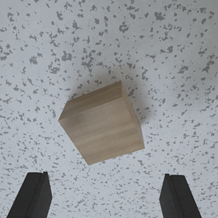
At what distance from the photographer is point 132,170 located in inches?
8.02

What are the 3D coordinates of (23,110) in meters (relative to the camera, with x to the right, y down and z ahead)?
(-0.074, 0.001, 0.170)

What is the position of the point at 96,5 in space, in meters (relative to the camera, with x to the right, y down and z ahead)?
(-0.008, -0.067, 0.127)

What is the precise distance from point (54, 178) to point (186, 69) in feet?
0.57

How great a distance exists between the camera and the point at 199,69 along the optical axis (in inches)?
5.76

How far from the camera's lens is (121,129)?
0.462 ft

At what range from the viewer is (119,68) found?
0.486 ft

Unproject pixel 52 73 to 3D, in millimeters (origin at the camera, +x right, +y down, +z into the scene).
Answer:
(-44, -27, 152)

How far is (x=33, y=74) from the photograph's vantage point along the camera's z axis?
153mm

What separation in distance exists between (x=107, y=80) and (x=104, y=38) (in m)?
0.03

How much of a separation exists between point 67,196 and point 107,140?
124mm

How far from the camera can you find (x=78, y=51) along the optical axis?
14.2 centimetres

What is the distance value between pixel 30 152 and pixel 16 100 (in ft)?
0.19

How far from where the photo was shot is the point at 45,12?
13.0 cm

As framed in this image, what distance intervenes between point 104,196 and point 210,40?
0.630 ft

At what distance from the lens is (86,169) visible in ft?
0.68

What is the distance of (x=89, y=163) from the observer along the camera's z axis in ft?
0.52
